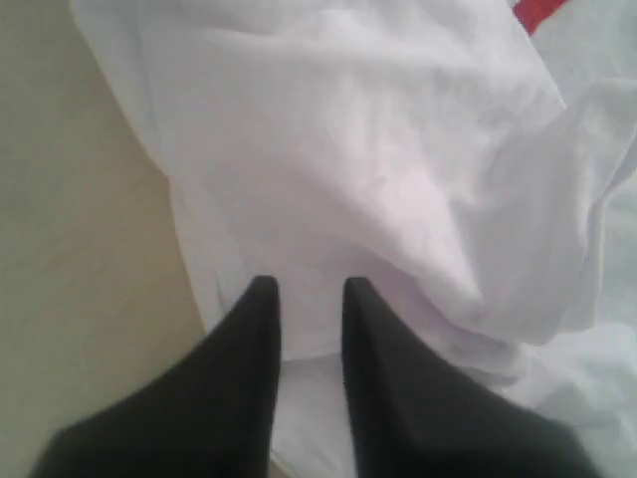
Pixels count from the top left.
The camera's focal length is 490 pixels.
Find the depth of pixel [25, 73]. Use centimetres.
15.0 cm

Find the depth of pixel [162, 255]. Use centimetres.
16.6 cm

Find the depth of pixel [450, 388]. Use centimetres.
7.3 cm

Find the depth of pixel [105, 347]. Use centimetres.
16.4 cm

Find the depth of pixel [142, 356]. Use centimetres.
16.8 cm

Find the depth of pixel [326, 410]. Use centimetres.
18.2 cm

